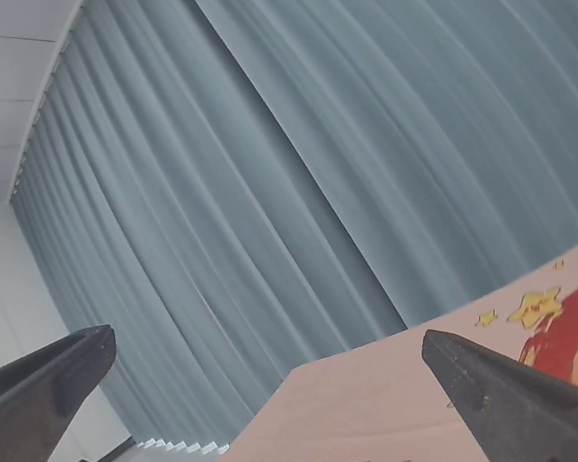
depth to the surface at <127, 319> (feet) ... 6.9
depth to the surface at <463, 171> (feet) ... 3.0
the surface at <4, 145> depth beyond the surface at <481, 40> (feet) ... 4.7
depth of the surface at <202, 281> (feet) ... 5.3
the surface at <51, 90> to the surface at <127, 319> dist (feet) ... 5.8
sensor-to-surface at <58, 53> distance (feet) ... 5.7
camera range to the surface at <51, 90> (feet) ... 6.3
